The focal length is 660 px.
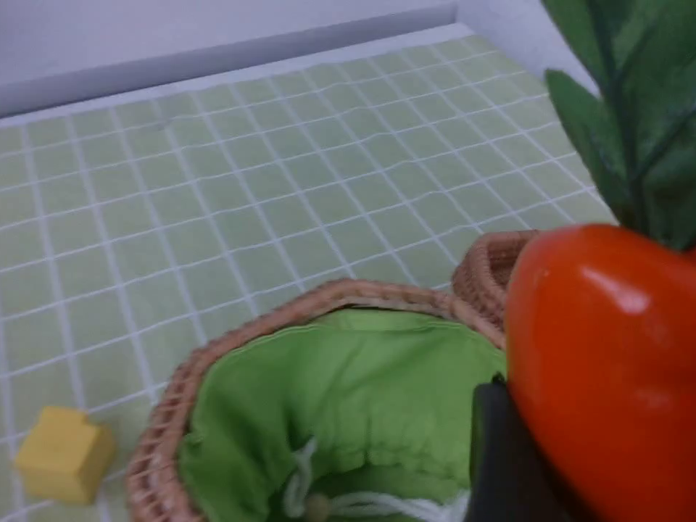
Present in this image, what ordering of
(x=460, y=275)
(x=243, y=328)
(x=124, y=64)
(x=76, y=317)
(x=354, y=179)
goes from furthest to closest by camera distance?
(x=124, y=64) → (x=354, y=179) → (x=76, y=317) → (x=460, y=275) → (x=243, y=328)

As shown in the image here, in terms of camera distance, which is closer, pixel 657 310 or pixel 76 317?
pixel 657 310

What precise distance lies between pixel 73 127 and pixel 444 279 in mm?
394

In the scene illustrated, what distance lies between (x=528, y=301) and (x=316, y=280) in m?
0.404

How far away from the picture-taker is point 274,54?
795 millimetres

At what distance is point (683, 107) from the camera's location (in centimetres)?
7.9

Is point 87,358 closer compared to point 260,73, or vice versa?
point 87,358

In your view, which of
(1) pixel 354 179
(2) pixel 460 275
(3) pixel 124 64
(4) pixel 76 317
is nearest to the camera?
(2) pixel 460 275

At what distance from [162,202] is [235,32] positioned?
1.030ft

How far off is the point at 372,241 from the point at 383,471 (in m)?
0.226

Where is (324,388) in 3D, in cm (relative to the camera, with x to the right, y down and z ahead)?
(-1.2, 6.3, 32.6)

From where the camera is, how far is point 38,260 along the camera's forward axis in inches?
19.92

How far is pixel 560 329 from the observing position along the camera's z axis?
9.0cm

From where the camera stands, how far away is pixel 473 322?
30.7cm

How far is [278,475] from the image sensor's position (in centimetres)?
32.5

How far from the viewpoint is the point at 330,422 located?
0.330 metres

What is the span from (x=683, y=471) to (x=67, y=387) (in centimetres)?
40.4

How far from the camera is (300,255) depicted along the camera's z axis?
51.8 cm

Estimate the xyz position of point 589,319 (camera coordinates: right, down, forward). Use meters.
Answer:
(0.032, 0.008, 0.087)

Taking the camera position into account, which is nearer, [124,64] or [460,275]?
[460,275]

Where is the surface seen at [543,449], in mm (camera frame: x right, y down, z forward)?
(28, 27, 95)

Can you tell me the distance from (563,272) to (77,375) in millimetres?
399

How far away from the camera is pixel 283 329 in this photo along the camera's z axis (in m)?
0.295
